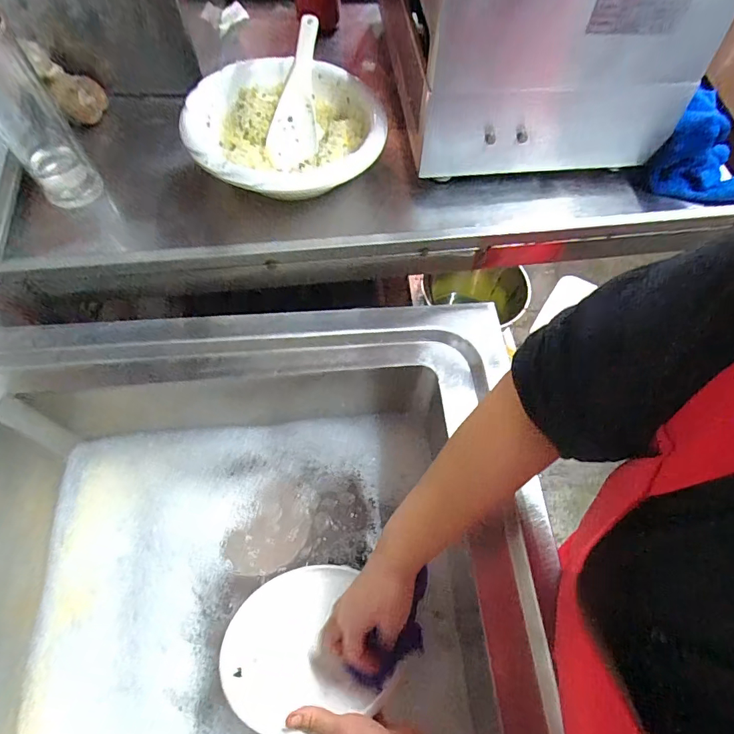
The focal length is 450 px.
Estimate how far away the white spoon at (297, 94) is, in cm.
58.1
